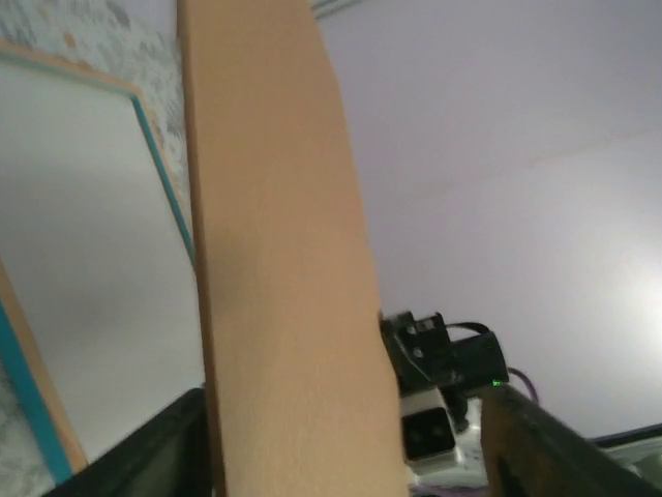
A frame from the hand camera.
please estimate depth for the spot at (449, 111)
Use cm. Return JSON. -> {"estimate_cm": 86.6}
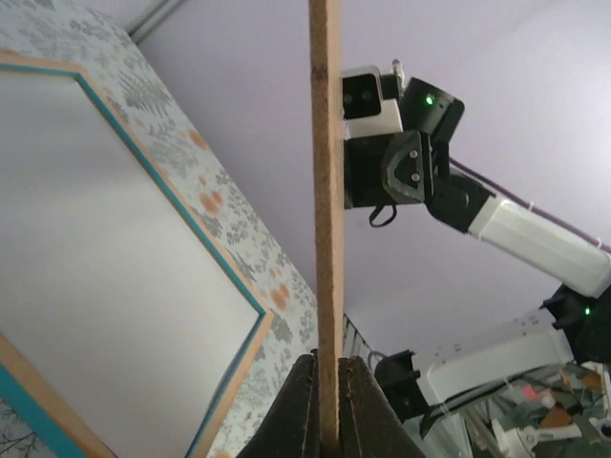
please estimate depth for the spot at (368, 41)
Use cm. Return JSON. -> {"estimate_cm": 76.0}
